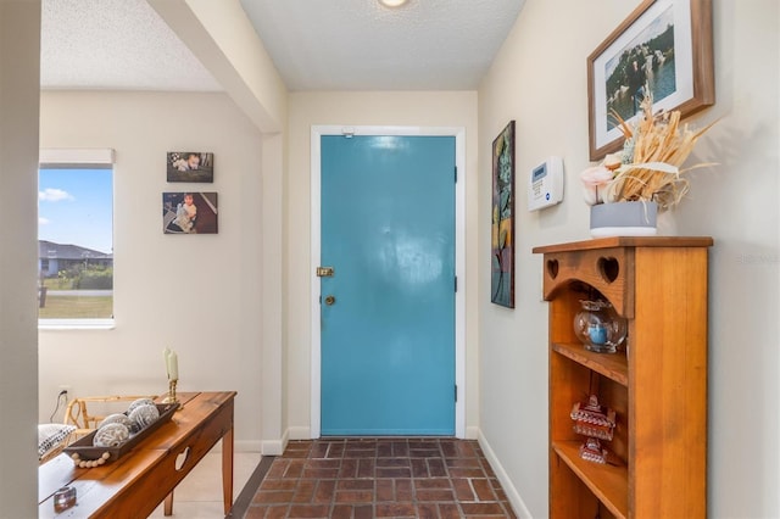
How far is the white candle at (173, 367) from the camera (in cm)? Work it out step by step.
Opposite edges: (172, 350), (173, 380)
Real size ≈ 13.2 cm
Apparent size = √((173 - 172)² + (380 - 350)²) = 30 px
Focal length ≈ 410 px
Depth = focal length × real size / apparent size = 410 × 13.2 / 30 = 180.4 cm
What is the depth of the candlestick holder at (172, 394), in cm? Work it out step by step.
Opposite edges: (171, 379), (172, 404)
Real size ≈ 11.2 cm
Apparent size = √((172 - 171)² + (404 - 379)²) = 25 px
Depth = focal length × real size / apparent size = 410 × 11.2 / 25 = 183.7 cm
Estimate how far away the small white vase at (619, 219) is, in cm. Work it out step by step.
Opposite edges: (589, 220), (657, 218)
Real size ≈ 14.6 cm
Apparent size = √((657 - 589)² + (220 - 218)²) = 68 px
Depth = focal length × real size / apparent size = 410 × 14.6 / 68 = 88.0 cm
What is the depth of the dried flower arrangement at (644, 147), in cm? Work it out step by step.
Opposite edges: (594, 164), (714, 164)
Real size ≈ 25.6 cm
Apparent size = 714 - 594 = 120 px
Depth = focal length × real size / apparent size = 410 × 25.6 / 120 = 87.5 cm
